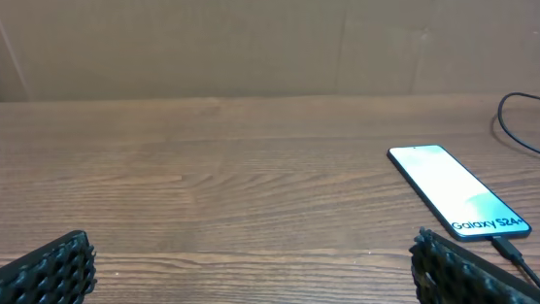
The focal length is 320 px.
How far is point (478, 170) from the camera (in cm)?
39.4
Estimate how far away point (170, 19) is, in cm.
55.7
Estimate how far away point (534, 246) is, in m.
0.294
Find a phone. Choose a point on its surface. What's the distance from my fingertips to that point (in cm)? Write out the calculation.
Where the fingertips would meet: pixel (241, 249), depth ≈ 9.5 cm
Phone: pixel (455, 192), depth ≈ 34.7 cm
Forward = object depth - fingertip depth = 34.7 - 9.5 = 25.2 cm
Right of the fingertips ≈ 23.5 cm
Down from the fingertips ≈ 2.7 cm
Straight-line distance = √(forward² + right² + down²) = √(25.2² + 23.5² + 2.7²) = 34.6 cm
